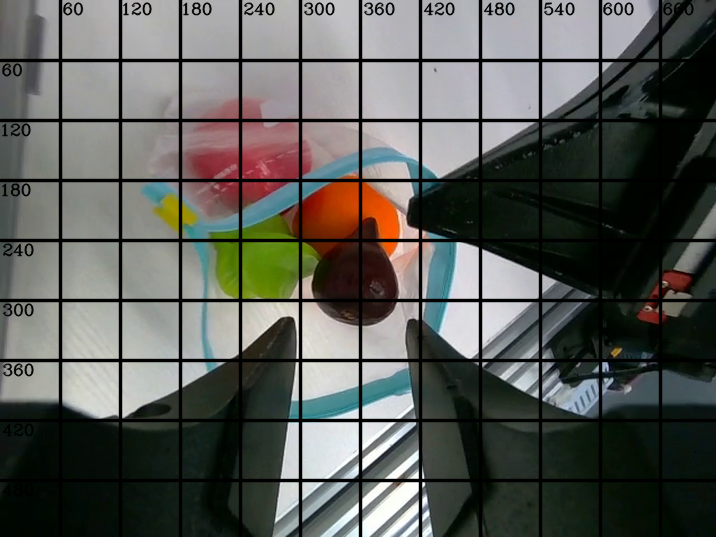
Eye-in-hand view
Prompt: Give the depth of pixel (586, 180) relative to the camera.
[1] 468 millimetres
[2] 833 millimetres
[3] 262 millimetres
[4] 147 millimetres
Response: [4] 147 millimetres

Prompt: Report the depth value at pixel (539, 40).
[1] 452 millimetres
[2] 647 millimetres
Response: [1] 452 millimetres

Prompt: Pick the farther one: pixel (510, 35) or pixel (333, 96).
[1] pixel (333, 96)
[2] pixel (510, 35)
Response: [2] pixel (510, 35)

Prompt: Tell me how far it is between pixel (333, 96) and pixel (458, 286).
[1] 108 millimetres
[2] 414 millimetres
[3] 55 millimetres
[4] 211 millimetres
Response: [4] 211 millimetres

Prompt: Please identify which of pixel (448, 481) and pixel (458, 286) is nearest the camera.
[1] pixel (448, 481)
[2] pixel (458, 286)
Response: [1] pixel (448, 481)

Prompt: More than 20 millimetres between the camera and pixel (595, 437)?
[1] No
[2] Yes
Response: [2] Yes

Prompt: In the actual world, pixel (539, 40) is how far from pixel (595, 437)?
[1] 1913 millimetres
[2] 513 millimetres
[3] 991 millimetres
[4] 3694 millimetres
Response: [2] 513 millimetres

